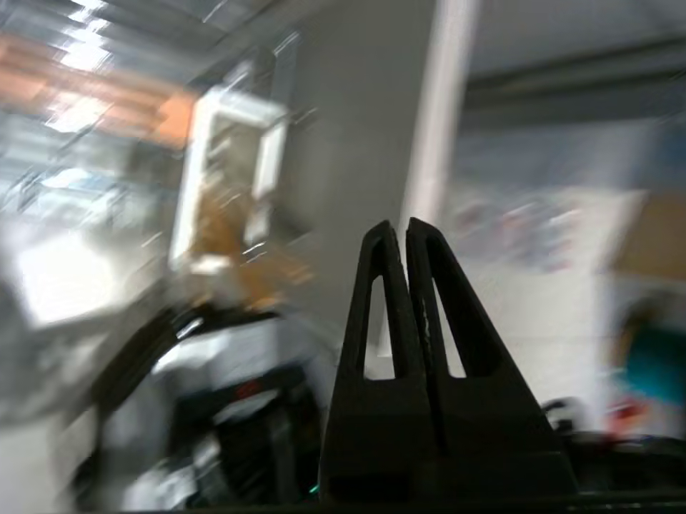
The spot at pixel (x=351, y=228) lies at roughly 40.9 cm from the camera.
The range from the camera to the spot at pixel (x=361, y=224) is 39.8 cm.
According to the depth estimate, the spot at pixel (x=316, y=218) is 44.8 cm from the camera.
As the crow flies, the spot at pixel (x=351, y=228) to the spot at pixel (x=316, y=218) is 5.2 cm.
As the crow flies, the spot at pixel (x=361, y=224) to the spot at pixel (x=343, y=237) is 2.5 cm.
